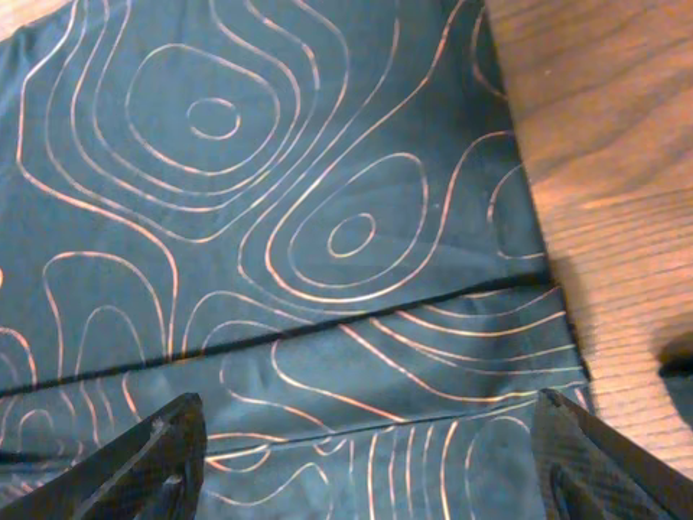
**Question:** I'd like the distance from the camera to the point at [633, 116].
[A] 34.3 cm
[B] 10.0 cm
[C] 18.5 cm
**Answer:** C

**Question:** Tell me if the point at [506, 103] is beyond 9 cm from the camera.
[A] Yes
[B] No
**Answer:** A

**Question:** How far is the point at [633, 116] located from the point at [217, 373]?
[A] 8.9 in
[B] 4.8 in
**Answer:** A

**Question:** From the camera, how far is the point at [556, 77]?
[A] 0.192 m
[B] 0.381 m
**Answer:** A

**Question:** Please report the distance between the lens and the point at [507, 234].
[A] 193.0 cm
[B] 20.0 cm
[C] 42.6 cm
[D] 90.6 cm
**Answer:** B

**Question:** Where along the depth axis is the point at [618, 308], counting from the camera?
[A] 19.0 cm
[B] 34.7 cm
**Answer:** A

